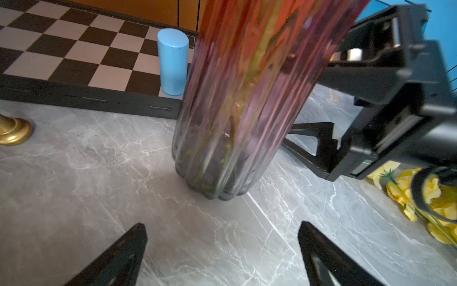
Q1. Say whether the blue cylinder at [172, 61] is less than 0.07 metres from the pincer tips.
A1. nope

Q2. Along the approach axis, how far is the chessboard at [74, 54] ahead of the jaws in m?
A2. 0.148

Q3. Determine the left-right offset of the chessboard at [74, 54] from the fingertips. Give it in m. Count right as positive.
A3. -0.175

Q4. In the wrist cam view, is the chessboard at [74, 54] up or down from where the gripper points, and by how much in m? Count down as positive.
A4. -0.088

